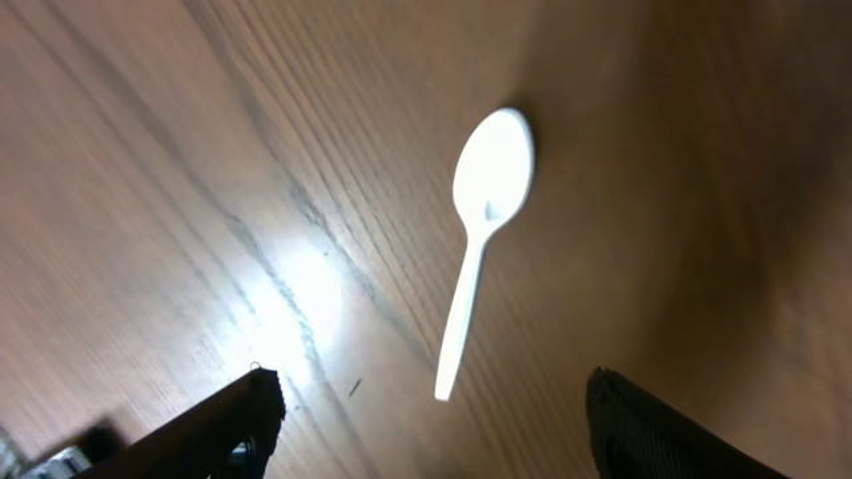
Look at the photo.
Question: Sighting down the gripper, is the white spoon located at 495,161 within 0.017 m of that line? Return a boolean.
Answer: false

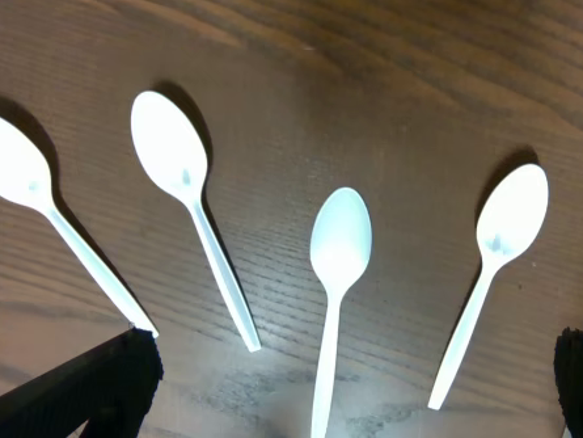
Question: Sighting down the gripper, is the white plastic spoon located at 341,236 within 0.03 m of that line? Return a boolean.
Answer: false

